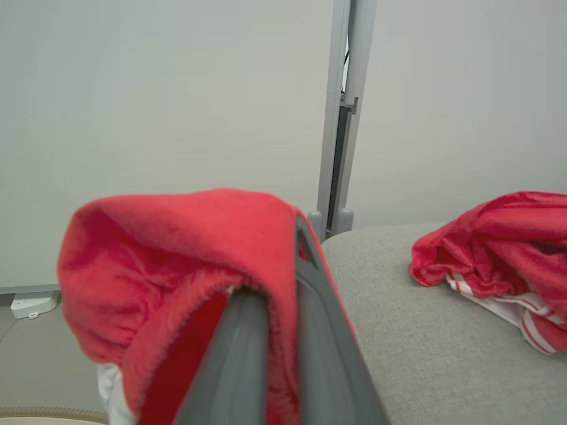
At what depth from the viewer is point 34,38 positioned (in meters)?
0.45

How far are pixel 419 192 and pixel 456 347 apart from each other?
526mm

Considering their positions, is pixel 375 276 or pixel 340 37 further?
pixel 340 37

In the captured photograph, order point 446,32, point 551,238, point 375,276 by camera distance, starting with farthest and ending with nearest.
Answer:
point 446,32
point 375,276
point 551,238

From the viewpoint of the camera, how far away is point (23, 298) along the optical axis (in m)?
0.69

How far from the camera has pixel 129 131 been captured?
54.3 centimetres

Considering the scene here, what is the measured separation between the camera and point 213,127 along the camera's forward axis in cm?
56.2

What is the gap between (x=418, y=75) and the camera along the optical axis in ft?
1.86

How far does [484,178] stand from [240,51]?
0.65m

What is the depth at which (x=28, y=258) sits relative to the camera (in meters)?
0.64

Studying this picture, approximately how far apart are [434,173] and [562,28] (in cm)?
38.0

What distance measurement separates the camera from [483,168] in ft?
2.27

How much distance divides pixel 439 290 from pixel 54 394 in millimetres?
699

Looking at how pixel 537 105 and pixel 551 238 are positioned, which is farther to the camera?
pixel 537 105

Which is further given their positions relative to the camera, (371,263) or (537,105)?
(537,105)

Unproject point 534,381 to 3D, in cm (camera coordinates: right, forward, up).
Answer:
(19.1, 20.9, -12.9)

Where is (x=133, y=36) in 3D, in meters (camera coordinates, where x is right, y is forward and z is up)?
(-0.251, 0.472, 0.293)

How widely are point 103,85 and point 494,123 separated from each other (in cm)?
80.6

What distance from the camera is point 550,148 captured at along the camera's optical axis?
687mm

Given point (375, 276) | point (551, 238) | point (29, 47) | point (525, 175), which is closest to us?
point (551, 238)

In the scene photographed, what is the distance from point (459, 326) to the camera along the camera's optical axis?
259 mm

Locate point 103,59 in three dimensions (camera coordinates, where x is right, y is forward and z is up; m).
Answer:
(-0.308, 0.481, 0.261)

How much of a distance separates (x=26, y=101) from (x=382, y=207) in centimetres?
75.5
